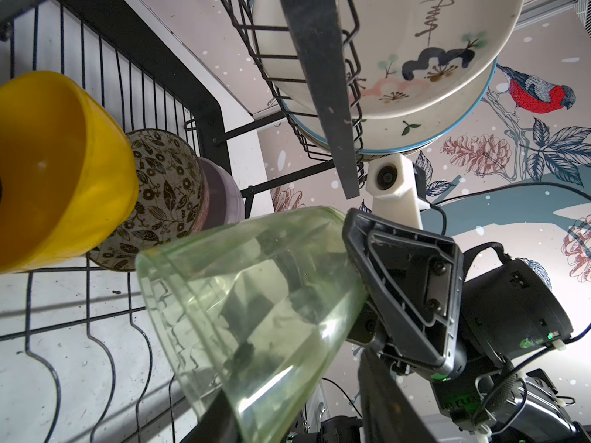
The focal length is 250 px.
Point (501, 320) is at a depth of 17.9 centimetres.
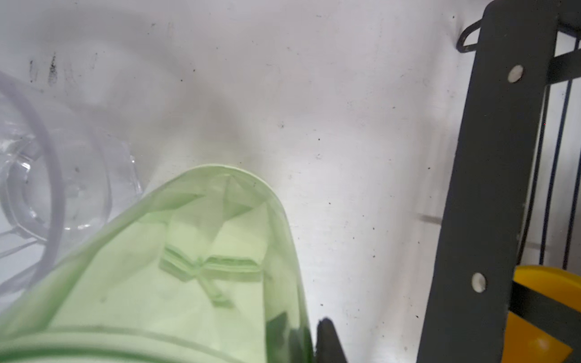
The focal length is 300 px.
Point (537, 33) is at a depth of 12.9 centimetres.
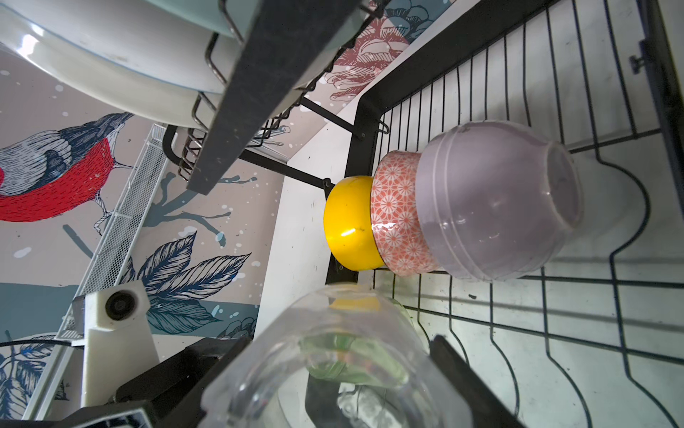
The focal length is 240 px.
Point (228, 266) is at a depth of 71.3 centimetres.
